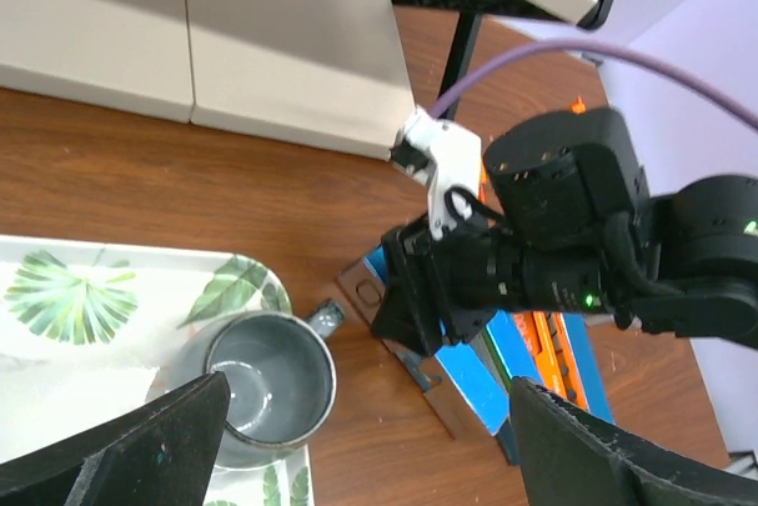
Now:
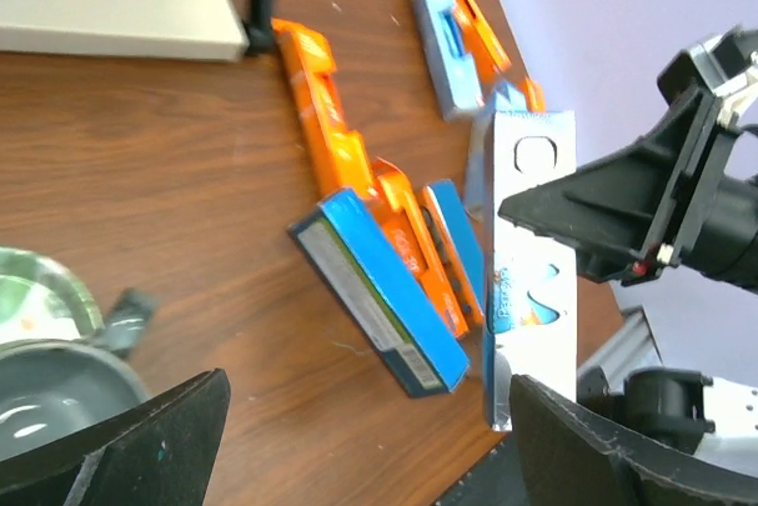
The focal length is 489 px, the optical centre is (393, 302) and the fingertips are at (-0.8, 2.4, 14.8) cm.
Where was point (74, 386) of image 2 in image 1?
[269, 364]
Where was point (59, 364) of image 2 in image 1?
[273, 339]
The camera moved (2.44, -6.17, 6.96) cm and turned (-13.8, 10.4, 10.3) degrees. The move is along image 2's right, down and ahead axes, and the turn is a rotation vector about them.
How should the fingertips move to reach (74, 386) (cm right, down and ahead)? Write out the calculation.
Match in image 1: (269, 364)
Lens distortion: small
Without the rotation = (269, 364) rotated by (13.8, -10.4, -10.3) degrees = (174, 277)
Shift in y = 277 - 386 = -109 px
Pixels from centre = 277 - 302 = -25 px
Depth = (focal length * move down - pixels from centre * move ahead) / shift = (489 * (-6.17) - (-25) * 6.96) / (-109) = (-3017.13 - (-174)) / (-109) = -2843.13 / (-109) = 26.1 cm
Right of the camera: about -17.3 cm
Down from the camera: about 4.5 cm
Offset = (right, down, depth) - fingertips = (-17.3, 4.5, 26.1) - (-0.8, 2.4, 14.8) = (-16.5, 2.1, 11.3) cm
Between the fingers? no
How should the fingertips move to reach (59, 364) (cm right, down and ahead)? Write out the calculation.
Match in image 1: (273, 339)
Lens distortion: small
Without the rotation = (273, 339) rotated by (13.8, -10.4, -10.3) degrees = (171, 250)
Shift in y = 250 - 364 = -114 px
Pixels from centre = 250 - 302 = -52 px
Depth = (focal length * move down - pixels from centre * move ahead) / shift = (489 * (-6.17) - (-52) * 6.96) / (-114) = (-3017.13 - (-361.92)) / (-114) = -2655.21 / (-114) = 23.3 cm
Right of the camera: about -16.2 cm
Down from the camera: about 3.0 cm
Offset = (right, down, depth) - fingertips = (-16.2, 3.0, 23.3) - (-0.8, 2.4, 14.8) = (-15.4, 0.6, 8.5) cm
Between the fingers? no
